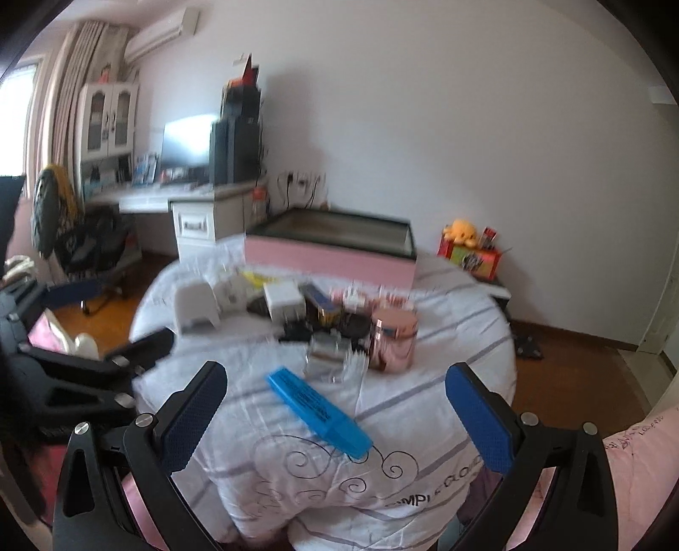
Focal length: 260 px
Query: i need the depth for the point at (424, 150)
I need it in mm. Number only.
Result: 1225
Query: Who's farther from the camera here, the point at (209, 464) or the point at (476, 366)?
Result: point at (476, 366)
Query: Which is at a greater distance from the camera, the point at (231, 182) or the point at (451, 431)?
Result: point at (231, 182)
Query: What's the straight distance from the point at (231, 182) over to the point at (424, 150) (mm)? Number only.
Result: 1047
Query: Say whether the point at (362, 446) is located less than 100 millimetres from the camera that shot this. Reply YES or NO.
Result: NO
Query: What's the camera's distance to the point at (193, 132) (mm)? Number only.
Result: 1269
